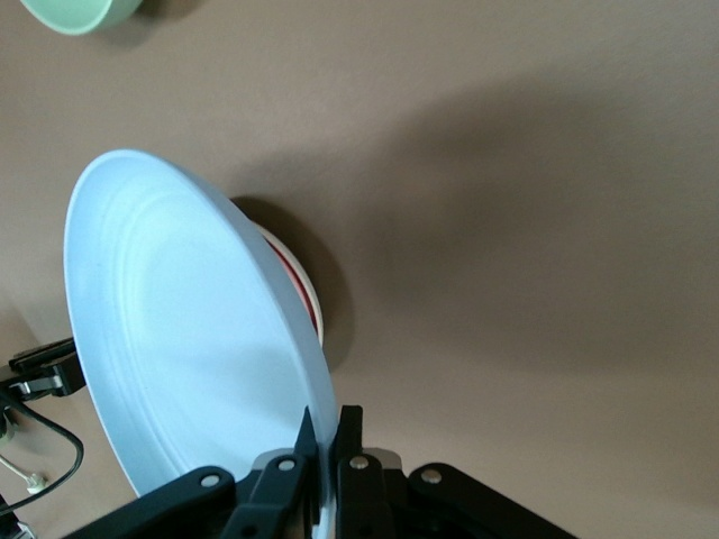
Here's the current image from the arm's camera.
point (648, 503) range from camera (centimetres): 31.5
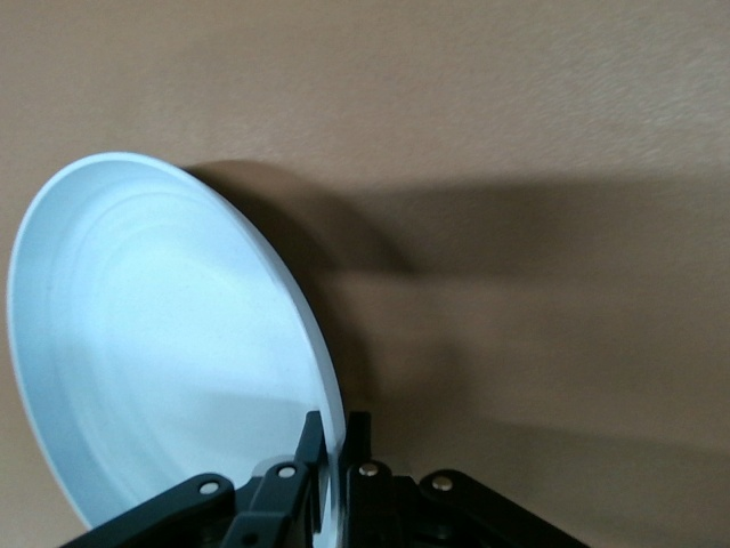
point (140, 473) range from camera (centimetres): 20.6
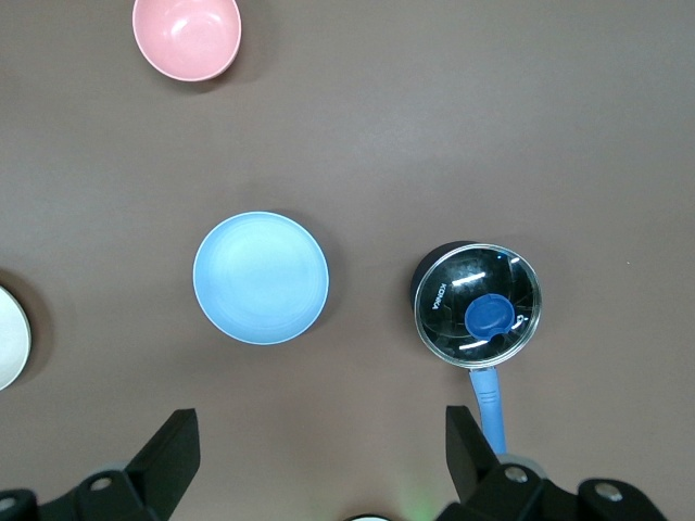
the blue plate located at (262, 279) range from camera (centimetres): 63.9
